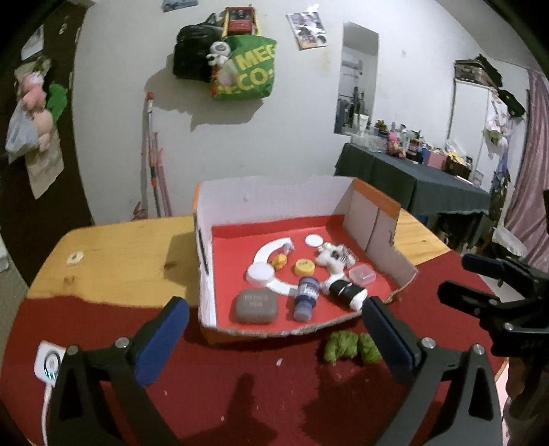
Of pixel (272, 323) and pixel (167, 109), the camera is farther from pixel (167, 109).
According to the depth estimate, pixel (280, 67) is 89.9 cm from the camera.
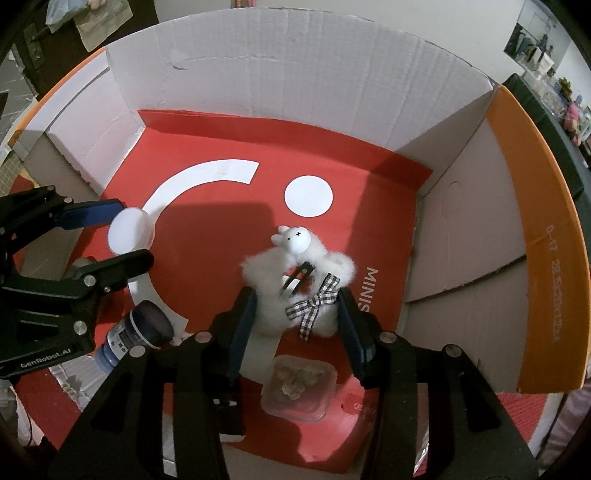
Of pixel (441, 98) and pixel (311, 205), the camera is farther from pixel (311, 205).
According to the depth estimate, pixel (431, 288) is 10.0 cm from the camera.
